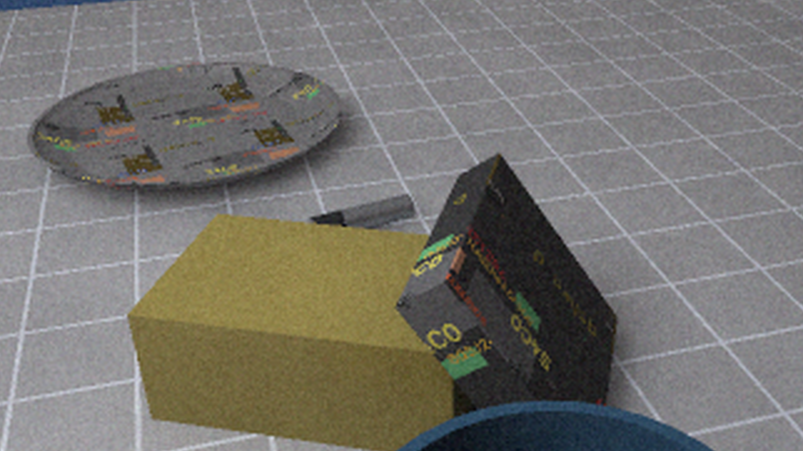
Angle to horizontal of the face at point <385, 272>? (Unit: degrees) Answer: about 0 deg
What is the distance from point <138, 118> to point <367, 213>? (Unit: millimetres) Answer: about 171 millimeters
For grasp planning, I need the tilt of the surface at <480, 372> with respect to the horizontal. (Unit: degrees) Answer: about 90 deg
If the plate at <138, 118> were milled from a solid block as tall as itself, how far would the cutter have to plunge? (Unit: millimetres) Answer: about 10 millimeters
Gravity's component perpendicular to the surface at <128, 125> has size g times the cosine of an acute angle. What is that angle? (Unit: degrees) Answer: about 0 deg
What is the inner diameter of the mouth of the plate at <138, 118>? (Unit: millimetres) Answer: about 145 millimeters
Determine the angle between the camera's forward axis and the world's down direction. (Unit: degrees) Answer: about 61 deg
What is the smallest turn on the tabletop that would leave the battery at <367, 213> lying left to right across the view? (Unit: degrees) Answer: about 25 deg
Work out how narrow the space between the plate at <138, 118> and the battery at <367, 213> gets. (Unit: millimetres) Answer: about 46 millimeters
